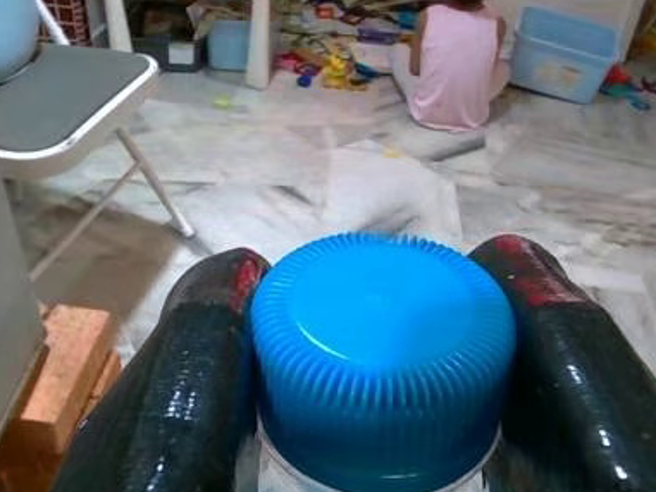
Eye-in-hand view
camera depth of the spot at pixel (340, 408) - 6.7 centimetres.
estimated depth of the spot at pixel (286, 358) - 7.0 centimetres.
nearest pick (the spot at pixel (93, 119), the spot at pixel (210, 420)) - The spot at pixel (210, 420).
distance between the spot at pixel (210, 420) and the spot at pixel (305, 484) - 1.8 centimetres.
the spot at pixel (305, 484) camera distance - 7.5 centimetres.
